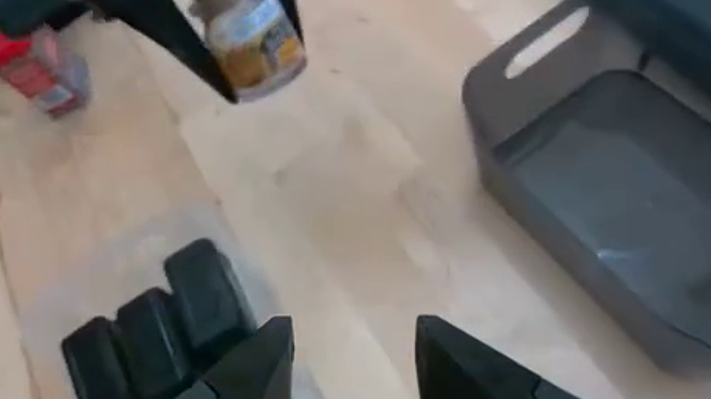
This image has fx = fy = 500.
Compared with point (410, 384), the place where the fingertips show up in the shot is higher.
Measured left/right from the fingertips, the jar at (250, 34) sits 3.6 cm left.
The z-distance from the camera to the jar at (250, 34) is 22.9 cm.
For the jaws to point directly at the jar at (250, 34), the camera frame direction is up.
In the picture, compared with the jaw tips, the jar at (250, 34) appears higher.
